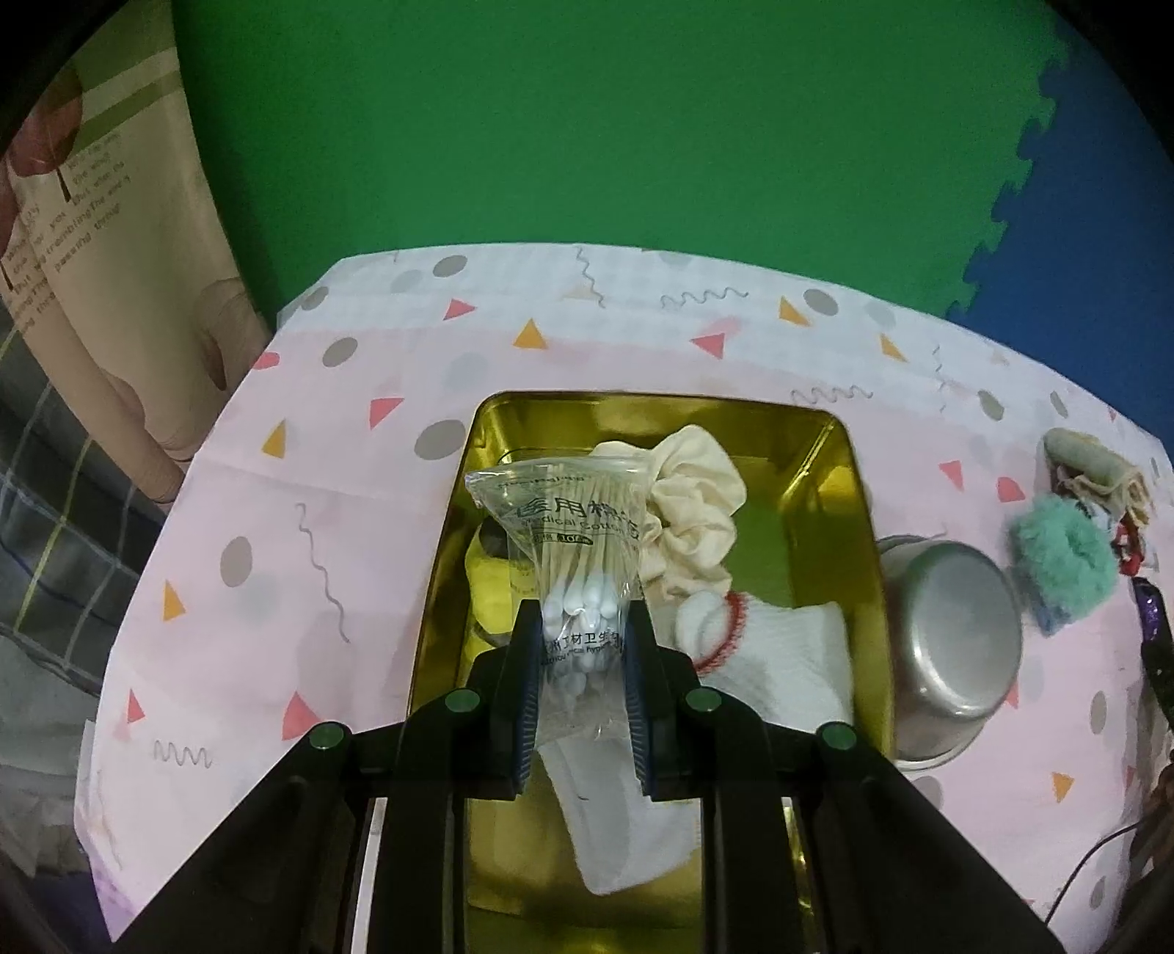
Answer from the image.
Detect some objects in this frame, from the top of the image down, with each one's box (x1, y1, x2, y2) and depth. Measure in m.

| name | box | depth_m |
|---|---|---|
| gold metal tray | [410, 392, 893, 954] | 0.223 |
| beige rolled cloth | [592, 425, 746, 602] | 0.186 |
| yellow black object | [464, 530, 515, 644] | 0.177 |
| white sock | [675, 592, 853, 732] | 0.144 |
| white sock | [539, 735, 701, 895] | 0.127 |

